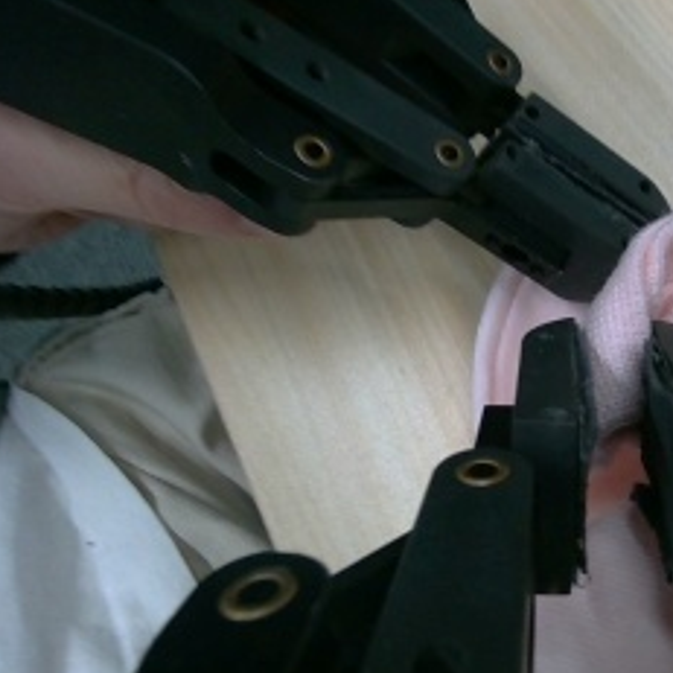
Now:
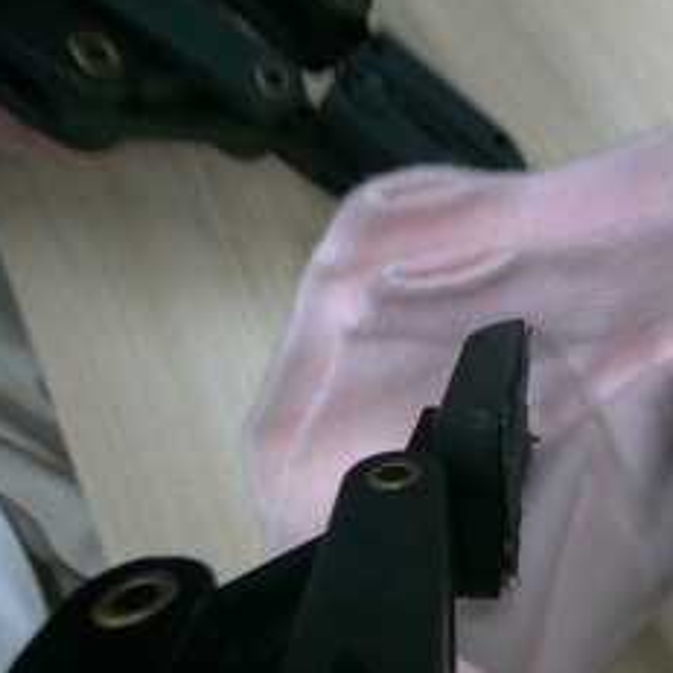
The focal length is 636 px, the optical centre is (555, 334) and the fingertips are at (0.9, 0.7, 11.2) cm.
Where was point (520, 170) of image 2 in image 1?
[665, 214]
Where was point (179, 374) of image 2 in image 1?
[346, 425]
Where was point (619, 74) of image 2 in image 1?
out of view
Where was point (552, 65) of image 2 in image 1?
out of view
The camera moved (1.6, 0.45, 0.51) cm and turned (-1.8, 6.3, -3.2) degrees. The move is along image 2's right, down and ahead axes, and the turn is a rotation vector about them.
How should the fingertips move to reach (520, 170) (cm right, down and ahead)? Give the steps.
In image 1: (665, 214)
Lens distortion: small
Corrected for the turn = (665, 214) rotated by (1.8, -6.3, 3.2) degrees = (602, 199)
Shift in x = 602 - 520 = 82 px
Pixels from centre = 602 - 555 = 47 px
Depth = (focal length * move right - pixels from centre * move ahead) / shift = (636 * 1.6 - 47 * 0.51) / 82 = (1017.6 - 23.97) / 82 = 993.63 / 82 = 12.1 cm
Right of the camera = (x - centre x) * depth / focal length = (520 - 555) * 12.1 / 636 = -0.7 cm
Down from the camera = (y - centre y) * depth / focal length = (170 - 334) * 12.1 / 636 = -3.1 cm
Offset = (right, down, depth) - fingertips = (-0.7, -3.1, 12.1) - (0.9, 0.7, 11.2) = (-1.6, -3.8, 0.9) cm
Would the fingertips close on that exact spot? no
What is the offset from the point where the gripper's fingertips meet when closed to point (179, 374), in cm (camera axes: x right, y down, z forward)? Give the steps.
In image 1: (346, 425)
Lens distortion: small
Corrected for the turn = (346, 425) rotated by (1.8, -6.3, 3.2) degrees = (262, 394)
Shift in x = 262 - 179 = 83 px
Pixels from centre = 262 - 555 = -293 px
Depth = (focal length * move right - pixels from centre * move ahead) / shift = (636 * 1.6 - (-293) * 0.51) / 83 = (1017.6 - (-149.43)) / 83 = 1167.03 / 83 = 14.1 cm
Right of the camera = (x - centre x) * depth / focal length = (179 - 555) * 14.1 / 636 = -8.3 cm
Down from the camera = (y - centre y) * depth / focal length = (374 - 334) * 14.1 / 636 = 0.9 cm
Offset = (right, down, depth) - fingertips = (-8.3, 0.9, 14.1) - (0.9, 0.7, 11.2) = (-9.2, 0.2, 2.9) cm
Would the fingertips close on that exact spot? no
